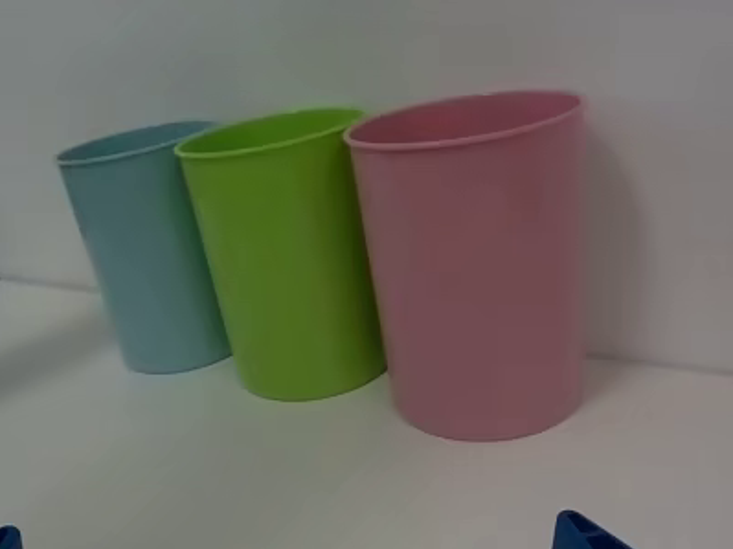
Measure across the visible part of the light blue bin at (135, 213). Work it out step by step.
Real size ≈ 24.0 cm
Edge pixels: (133, 131), (152, 371)
Apparent size = √((152 − 133)² + (371 − 131)²) = 241 px
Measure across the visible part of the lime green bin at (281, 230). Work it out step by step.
Real size ≈ 24.7 cm
Edge pixels: (264, 119), (328, 396)
Apparent size = √((328 − 264)² + (396 − 119)²) = 284 px
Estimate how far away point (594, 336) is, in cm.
57.5
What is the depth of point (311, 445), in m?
0.56
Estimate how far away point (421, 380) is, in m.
0.51
